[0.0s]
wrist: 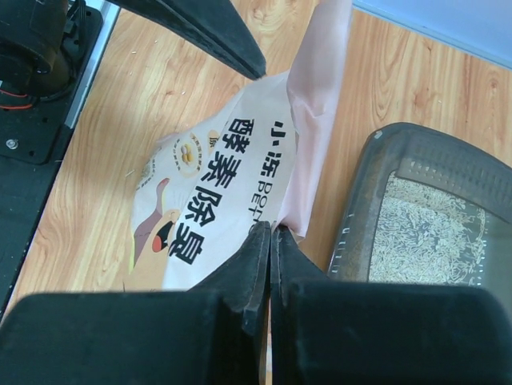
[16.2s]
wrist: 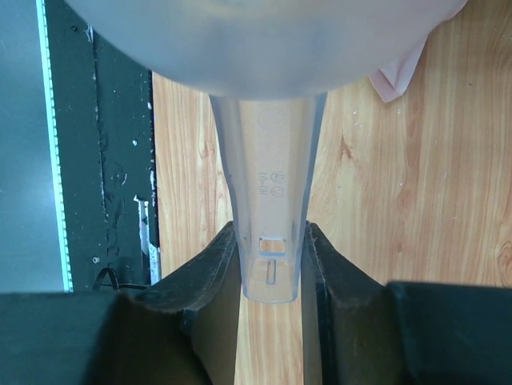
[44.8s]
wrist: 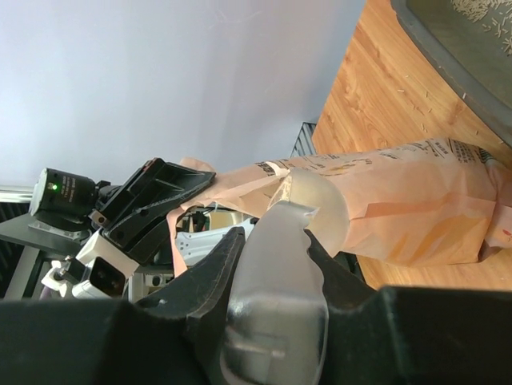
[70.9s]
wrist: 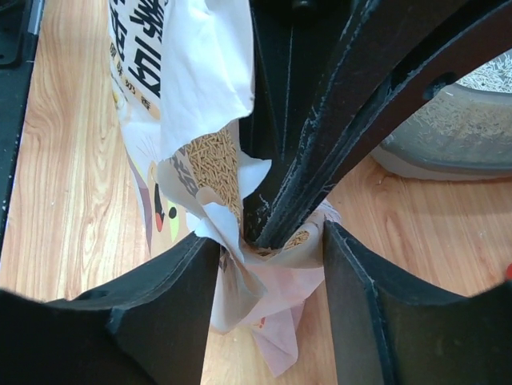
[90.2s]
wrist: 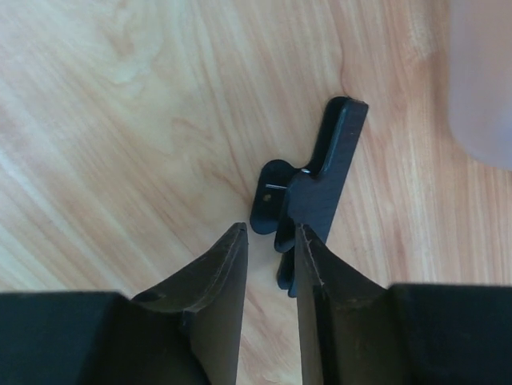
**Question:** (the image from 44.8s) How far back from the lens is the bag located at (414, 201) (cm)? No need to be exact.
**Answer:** That's 26 cm.

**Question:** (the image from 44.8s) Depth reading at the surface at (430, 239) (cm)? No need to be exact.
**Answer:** The surface at (430, 239) sits about 28 cm away.

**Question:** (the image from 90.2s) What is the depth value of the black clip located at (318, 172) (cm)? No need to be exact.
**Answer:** Roughly 15 cm from the viewpoint.

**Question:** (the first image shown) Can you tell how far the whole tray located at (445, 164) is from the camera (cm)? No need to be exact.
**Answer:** About 40 cm.

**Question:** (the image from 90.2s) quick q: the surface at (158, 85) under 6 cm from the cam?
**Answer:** Nope

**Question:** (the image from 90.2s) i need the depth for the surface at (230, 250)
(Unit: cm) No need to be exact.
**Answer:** 11 cm, roughly.

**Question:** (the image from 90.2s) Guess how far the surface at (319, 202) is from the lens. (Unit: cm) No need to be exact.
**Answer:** Around 16 cm.

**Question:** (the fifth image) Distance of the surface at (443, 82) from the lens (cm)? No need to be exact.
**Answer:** That's 17 cm.

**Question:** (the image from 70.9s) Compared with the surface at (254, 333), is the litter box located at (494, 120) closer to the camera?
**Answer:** Yep

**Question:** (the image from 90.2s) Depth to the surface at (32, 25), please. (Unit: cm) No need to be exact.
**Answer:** Depth: 11 cm.

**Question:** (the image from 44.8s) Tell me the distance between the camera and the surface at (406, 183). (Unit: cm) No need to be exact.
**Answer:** Looks like 27 cm.

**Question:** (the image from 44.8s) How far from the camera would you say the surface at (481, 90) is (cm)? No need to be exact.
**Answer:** 22 cm.

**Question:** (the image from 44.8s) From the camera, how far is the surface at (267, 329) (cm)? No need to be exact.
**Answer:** 8 cm from the camera.

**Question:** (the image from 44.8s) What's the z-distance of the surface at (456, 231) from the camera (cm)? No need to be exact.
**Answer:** 28 cm.

